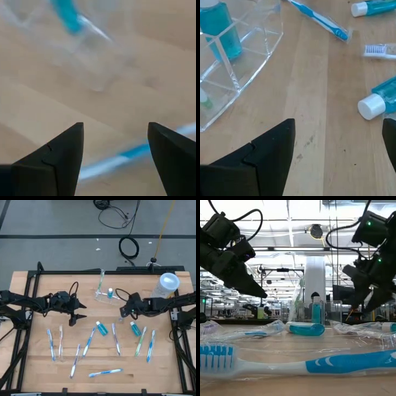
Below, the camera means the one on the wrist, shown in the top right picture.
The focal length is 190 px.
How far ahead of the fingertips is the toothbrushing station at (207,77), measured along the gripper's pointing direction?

About 0.131 meters

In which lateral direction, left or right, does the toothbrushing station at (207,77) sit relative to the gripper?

Left

